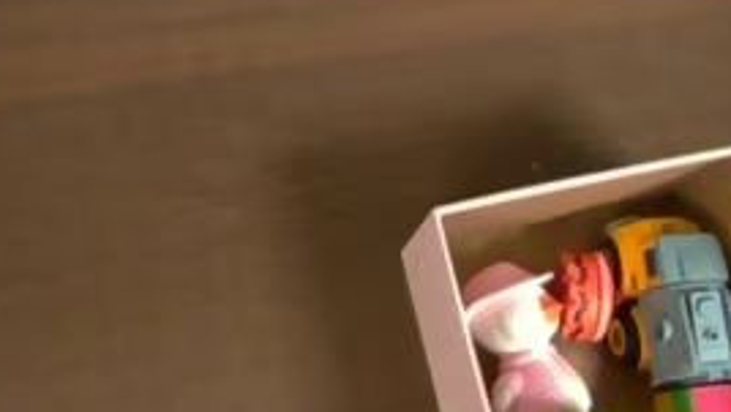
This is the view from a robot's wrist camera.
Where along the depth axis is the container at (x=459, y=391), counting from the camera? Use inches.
about 18.9 inches

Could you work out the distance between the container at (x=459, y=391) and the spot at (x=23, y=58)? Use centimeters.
about 34.3 centimeters

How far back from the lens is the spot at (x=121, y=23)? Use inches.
about 22.8 inches

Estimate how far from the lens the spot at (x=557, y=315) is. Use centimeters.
about 51.2 centimeters

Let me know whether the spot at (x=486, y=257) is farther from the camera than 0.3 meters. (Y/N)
Y

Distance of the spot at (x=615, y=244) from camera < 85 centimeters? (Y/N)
Y

